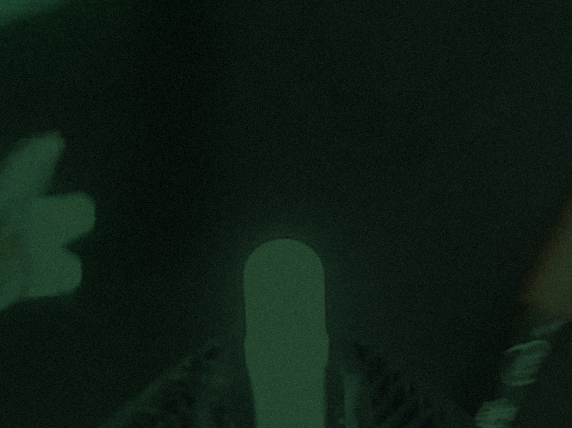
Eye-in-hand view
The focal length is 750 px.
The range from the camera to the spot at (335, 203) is 194 mm.
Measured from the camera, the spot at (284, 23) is 192 mm away.
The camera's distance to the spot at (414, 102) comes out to 194 mm.
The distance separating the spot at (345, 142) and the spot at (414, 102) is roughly 21 mm.
